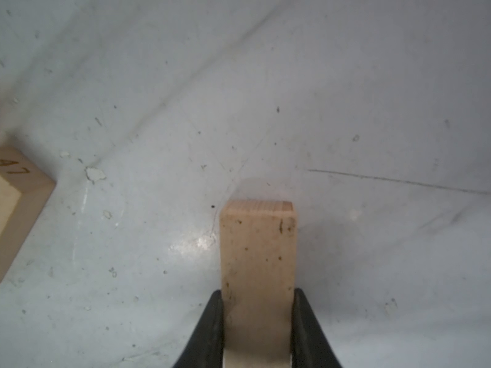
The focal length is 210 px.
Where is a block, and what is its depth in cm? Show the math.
Pixel: (257, 224)
Opposite edges: (222, 284), (294, 284)
Apparent size = 294 - 222 = 72 px
True size ≈ 2.7 cm
Depth = focal length · true size / apparent size = 210 · 2.7 / 72 = 7.9 cm
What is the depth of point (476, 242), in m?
0.09
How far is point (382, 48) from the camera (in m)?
0.07
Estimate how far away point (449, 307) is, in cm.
9.2
